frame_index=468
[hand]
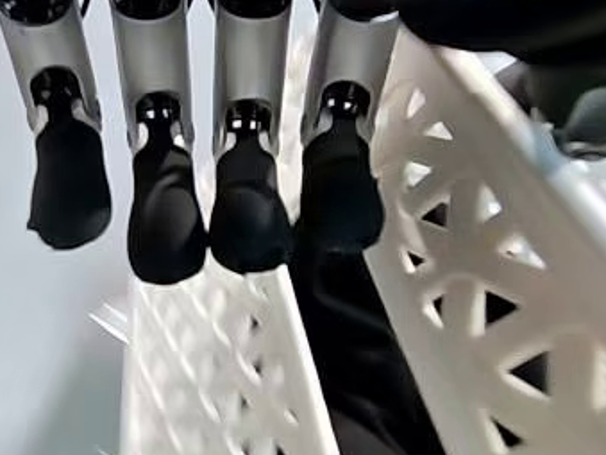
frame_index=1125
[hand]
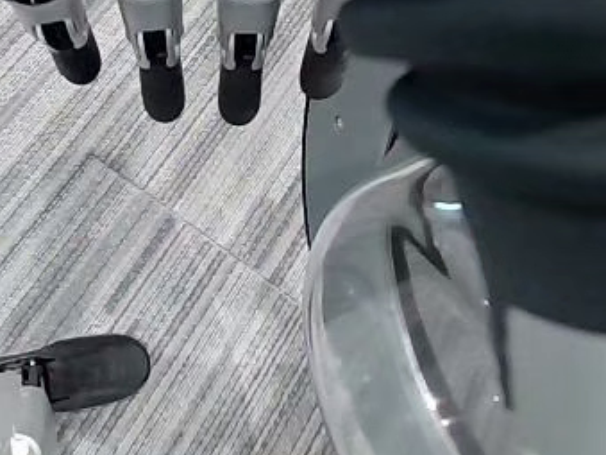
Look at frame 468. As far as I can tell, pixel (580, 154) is 5.8 inches from the camera.
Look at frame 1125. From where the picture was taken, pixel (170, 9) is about 5.9 inches away.
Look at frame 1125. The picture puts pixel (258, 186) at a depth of 24.0 inches.
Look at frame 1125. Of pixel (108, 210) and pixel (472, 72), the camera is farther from pixel (108, 210).
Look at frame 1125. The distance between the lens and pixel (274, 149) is 24.5 inches.
